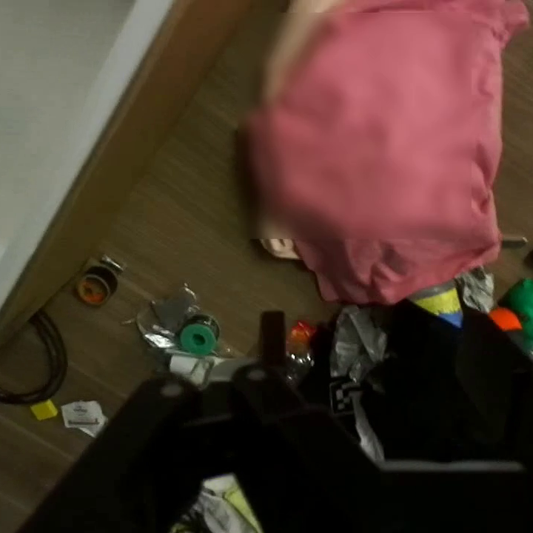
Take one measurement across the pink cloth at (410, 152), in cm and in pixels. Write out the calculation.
Physical size ≈ 27.9 cm
Opposite edges: (248, 152), (500, 152)
Apparent size = 500 - 248 = 252 px
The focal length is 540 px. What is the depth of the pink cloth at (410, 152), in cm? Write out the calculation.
Distance from the camera = focal length × physical size / apparent size = 540 × 27.9 / 252 = 59.8 cm
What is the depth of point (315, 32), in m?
0.572
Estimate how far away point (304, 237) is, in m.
0.649
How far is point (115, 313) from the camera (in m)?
0.775
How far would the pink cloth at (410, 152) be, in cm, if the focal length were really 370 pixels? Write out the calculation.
Distance from the camera = focal length × physical size / apparent size = 370 × 27.9 / 252 = 41.0 cm
